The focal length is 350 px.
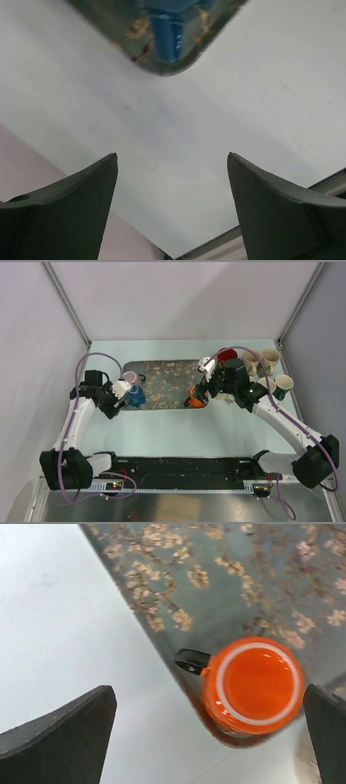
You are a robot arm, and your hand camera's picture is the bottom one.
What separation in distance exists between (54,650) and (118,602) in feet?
0.28

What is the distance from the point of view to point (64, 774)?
10.3 cm

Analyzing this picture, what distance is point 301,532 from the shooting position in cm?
40.5

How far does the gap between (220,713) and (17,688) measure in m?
0.23

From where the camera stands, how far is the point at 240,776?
0.35 meters

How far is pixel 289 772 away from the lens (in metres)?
0.35

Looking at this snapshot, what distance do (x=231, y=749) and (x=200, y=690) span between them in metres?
0.07

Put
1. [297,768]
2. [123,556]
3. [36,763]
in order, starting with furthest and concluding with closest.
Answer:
[123,556] > [297,768] > [36,763]

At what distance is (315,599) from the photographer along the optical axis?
1.265ft

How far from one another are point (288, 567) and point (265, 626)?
3.13 inches

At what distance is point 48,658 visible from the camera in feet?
1.27

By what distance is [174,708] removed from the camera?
36.9 centimetres

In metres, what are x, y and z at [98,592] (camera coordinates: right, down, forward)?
(-0.084, -0.070, 0.402)

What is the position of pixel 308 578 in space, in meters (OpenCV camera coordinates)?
(0.159, -0.090, 0.392)

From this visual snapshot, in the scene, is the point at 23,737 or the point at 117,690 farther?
the point at 117,690

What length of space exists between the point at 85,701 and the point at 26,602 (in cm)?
31.7

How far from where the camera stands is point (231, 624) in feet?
1.26

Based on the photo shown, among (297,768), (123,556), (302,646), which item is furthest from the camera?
(123,556)

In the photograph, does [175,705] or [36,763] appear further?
[175,705]

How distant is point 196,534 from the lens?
0.41 m

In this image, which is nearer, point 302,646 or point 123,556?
point 302,646

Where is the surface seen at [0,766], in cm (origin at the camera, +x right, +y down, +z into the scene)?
(-3.5, 2.3, 7.4)

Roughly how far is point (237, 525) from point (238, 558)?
0.04 m
